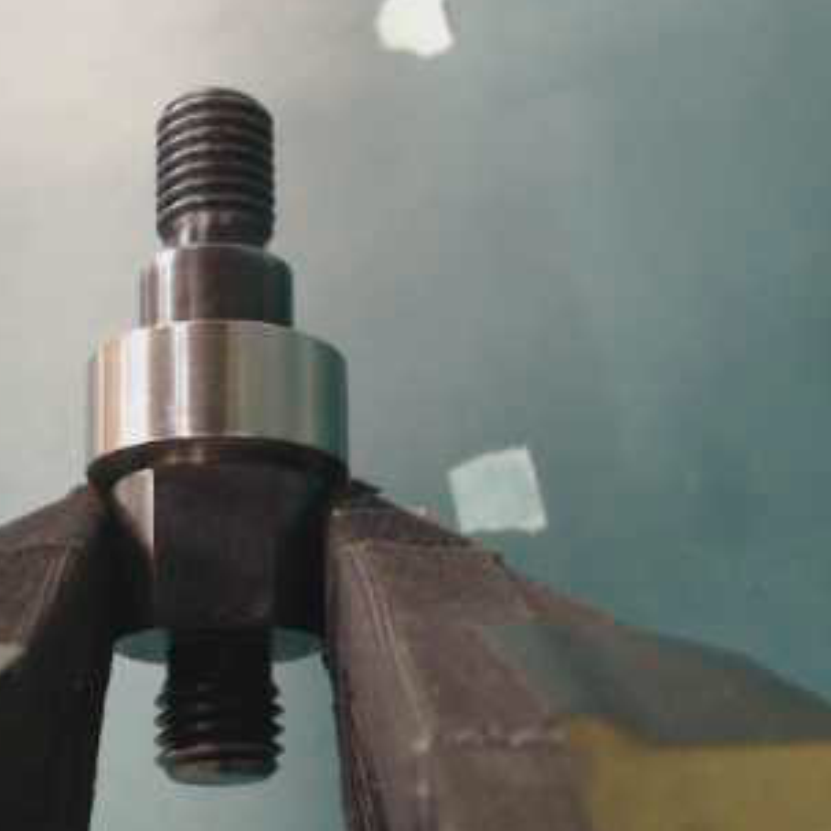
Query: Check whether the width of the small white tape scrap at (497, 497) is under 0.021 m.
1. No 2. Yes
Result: 2
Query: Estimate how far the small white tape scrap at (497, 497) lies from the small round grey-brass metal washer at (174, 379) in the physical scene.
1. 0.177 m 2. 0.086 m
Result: 2
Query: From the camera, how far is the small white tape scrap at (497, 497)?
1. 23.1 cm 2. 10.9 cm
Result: 1
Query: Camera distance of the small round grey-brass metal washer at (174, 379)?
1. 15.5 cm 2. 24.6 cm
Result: 1
